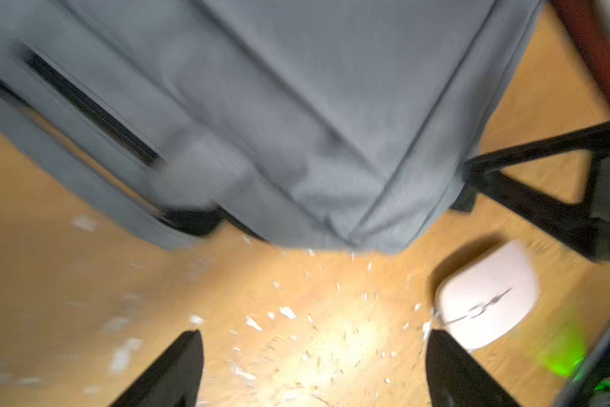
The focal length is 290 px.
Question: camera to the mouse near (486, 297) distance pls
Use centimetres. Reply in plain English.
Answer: Looks like 23.4 cm.

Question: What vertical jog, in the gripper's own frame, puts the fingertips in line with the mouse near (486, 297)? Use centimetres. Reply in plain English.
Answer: Go 10.0 cm down.

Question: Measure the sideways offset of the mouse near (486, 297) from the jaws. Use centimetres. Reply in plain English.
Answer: That's 15.1 cm to the right.

